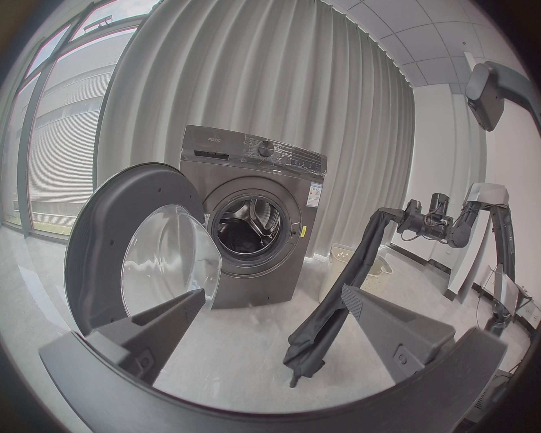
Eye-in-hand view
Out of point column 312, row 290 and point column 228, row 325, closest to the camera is point column 228, row 325.
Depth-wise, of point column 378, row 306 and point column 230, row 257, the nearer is point column 378, row 306.
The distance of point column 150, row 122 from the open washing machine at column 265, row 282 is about 109.2 centimeters.
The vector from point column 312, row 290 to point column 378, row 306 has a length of 103.1 centimeters.
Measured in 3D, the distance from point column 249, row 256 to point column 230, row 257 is 11.4 centimeters.
